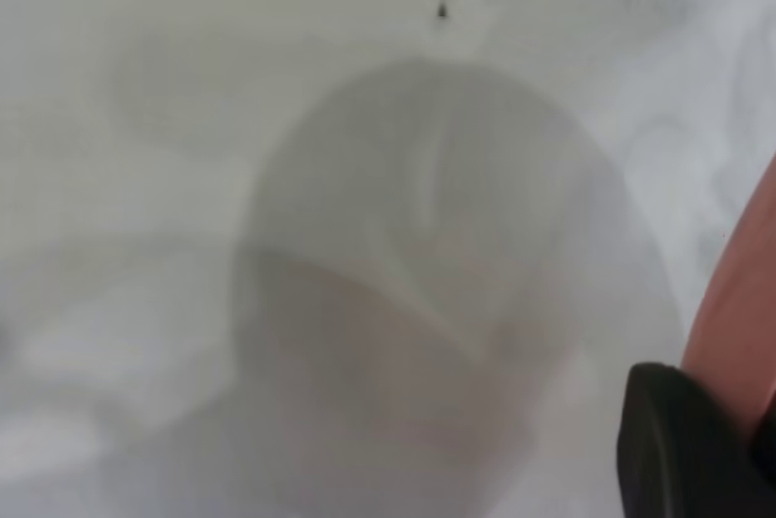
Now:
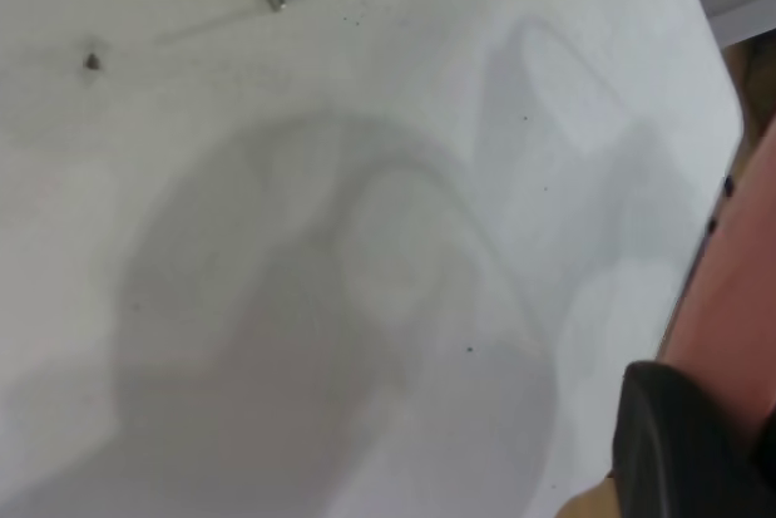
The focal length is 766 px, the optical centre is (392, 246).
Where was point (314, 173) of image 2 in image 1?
[584, 131]
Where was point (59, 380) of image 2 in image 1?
[405, 262]
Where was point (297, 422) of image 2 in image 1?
[558, 342]
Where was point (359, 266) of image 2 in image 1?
[612, 220]
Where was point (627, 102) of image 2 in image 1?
out of view
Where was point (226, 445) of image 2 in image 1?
[508, 347]
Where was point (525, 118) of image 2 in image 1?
[753, 113]
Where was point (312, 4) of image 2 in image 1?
out of view
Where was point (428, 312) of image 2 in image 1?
[662, 274]
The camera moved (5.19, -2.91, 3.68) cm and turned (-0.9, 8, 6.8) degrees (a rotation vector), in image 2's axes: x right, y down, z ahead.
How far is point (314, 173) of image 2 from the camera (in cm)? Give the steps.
Match in image 1: (584, 131)
Lens distortion: small
With the camera's turn undone = (584, 131) rotated by (0.9, -8, -6.8) degrees = (459, 106)
Parallax in x = 459 - 314 = 145 px
Pixels from centre = 459 - 392 = 67 px
Depth = (focal length * move right - pixels from centre * move ahead) / parallax = (766 * 5.19 - 67 * 3.68) / 145 = (3975.54 - 246.56) / 145 = 3728.98 / 145 = 25.7 cm
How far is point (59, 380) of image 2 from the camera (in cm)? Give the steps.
Match in image 1: (405, 262)
Lens distortion: small
With the camera's turn undone = (405, 262) rotated by (0.9, -8, -6.8) degrees = (299, 255)
Parallax in x = 299 - 59 = 240 px
Pixels from centre = 299 - 392 = -93 px
Depth = (focal length * move right - pixels from centre * move ahead) / parallax = (766 * 5.19 - (-93) * 3.68) / 240 = (3975.54 - (-342.24)) / 240 = 4317.78 / 240 = 18.0 cm
